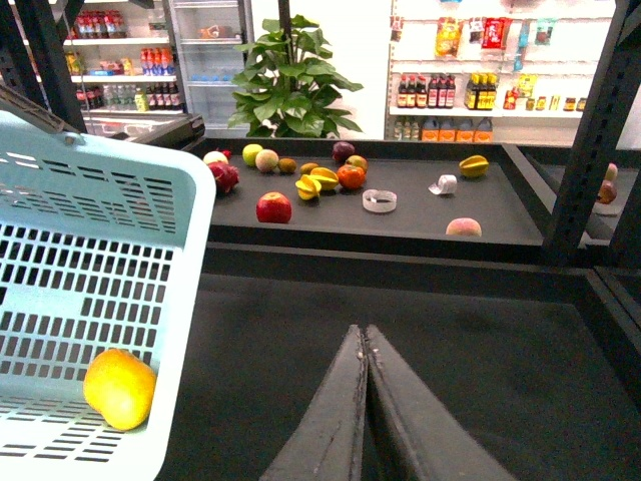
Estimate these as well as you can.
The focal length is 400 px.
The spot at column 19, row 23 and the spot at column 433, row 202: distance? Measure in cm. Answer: The real-world distance between the spot at column 19, row 23 and the spot at column 433, row 202 is approximately 102.2 cm.
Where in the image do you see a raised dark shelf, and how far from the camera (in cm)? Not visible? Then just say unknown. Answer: column 400, row 216, 107.0 cm
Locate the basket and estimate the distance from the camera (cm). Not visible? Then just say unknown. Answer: column 120, row 199, 42.2 cm
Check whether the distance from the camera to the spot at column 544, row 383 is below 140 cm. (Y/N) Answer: Y.
